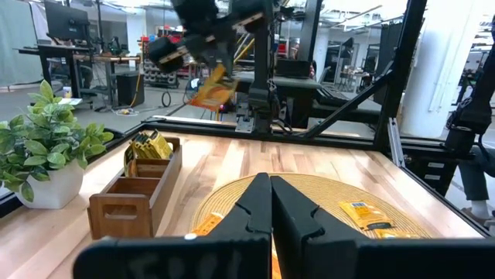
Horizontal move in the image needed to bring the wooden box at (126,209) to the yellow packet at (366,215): right.
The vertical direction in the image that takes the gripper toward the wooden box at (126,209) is down.
